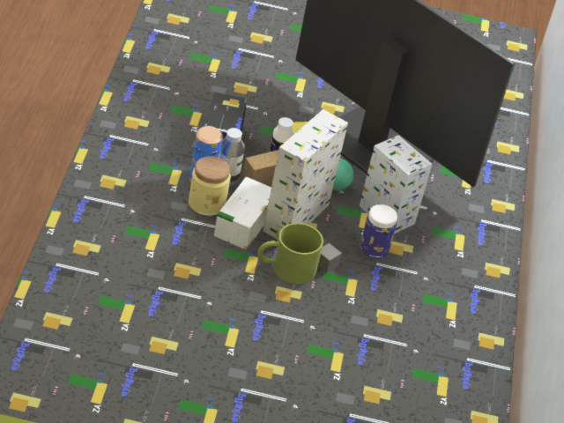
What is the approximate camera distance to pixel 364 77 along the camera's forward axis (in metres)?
3.10

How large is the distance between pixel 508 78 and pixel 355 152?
43.9 cm

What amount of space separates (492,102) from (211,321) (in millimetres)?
700

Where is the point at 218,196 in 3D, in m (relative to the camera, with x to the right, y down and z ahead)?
(-0.126, -0.029, 2.894)

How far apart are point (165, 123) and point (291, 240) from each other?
445 millimetres

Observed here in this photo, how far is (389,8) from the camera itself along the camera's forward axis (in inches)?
116.51

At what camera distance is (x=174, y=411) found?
255.4 cm

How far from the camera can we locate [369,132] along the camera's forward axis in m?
3.12

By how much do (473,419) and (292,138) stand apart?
24.69 inches

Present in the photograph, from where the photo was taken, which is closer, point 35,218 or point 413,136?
point 413,136

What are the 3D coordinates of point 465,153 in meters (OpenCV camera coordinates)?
(0.374, -0.117, 2.978)

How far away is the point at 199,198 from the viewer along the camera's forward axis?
2.90 meters

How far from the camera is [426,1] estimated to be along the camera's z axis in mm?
5242

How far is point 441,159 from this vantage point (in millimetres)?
3034

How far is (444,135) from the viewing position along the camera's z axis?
2999 millimetres

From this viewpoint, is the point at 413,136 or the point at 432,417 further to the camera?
the point at 413,136

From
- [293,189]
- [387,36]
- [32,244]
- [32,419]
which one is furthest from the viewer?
[32,244]
